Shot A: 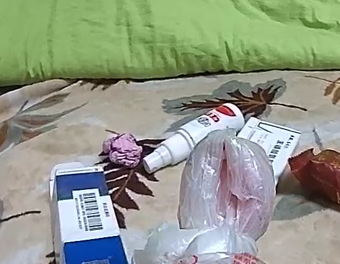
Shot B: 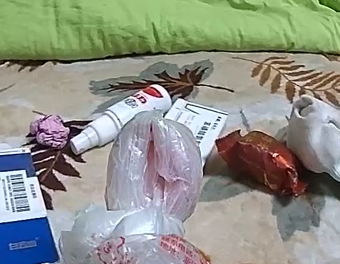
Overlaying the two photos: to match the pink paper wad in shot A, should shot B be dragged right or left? right
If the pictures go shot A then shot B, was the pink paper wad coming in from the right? yes
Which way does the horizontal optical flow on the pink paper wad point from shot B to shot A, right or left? right
